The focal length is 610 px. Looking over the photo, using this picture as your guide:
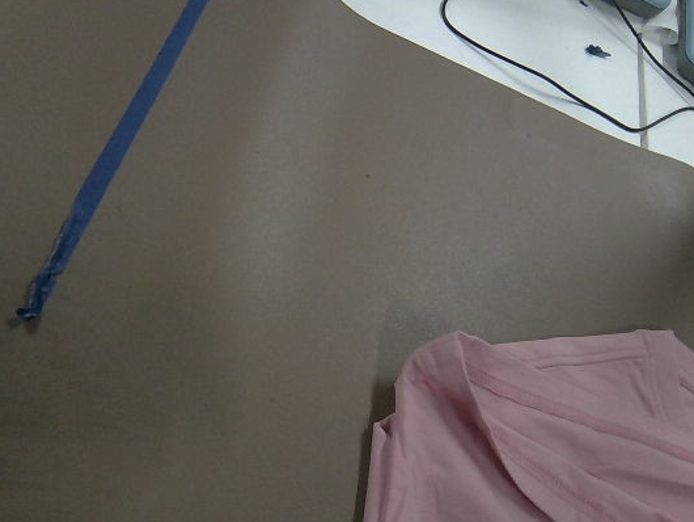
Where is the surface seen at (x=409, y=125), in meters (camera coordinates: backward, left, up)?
(-0.358, -0.036, 0.079)

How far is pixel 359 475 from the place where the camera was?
25.6 centimetres

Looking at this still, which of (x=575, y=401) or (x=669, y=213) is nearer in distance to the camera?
(x=575, y=401)

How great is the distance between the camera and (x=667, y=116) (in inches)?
25.29

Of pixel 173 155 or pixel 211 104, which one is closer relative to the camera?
pixel 173 155

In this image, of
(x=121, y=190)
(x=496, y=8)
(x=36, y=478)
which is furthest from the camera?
(x=496, y=8)

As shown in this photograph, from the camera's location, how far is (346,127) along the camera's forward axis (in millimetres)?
340

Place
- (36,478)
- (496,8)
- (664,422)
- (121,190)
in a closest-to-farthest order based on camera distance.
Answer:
(36,478), (121,190), (664,422), (496,8)

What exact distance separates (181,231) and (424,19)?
0.396 meters

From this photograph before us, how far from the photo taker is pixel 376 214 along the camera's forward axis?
0.321 m

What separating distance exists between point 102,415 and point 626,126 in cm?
56.2

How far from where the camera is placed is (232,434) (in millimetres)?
244

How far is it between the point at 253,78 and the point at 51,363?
18.3cm

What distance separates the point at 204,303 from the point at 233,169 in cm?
7.4

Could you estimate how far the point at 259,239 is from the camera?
0.289 metres

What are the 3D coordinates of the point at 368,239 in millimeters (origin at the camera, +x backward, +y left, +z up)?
(-312, -11, 11)

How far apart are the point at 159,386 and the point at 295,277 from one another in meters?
0.080

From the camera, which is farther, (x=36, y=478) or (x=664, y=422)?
(x=664, y=422)

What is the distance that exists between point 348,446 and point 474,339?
0.087 meters

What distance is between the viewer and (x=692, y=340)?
14.23 inches

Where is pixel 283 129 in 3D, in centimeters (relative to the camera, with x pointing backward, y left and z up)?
(-32.4, 3.4, 7.0)

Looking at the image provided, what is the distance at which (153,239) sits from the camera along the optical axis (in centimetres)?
27.0

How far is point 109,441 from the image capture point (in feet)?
0.744
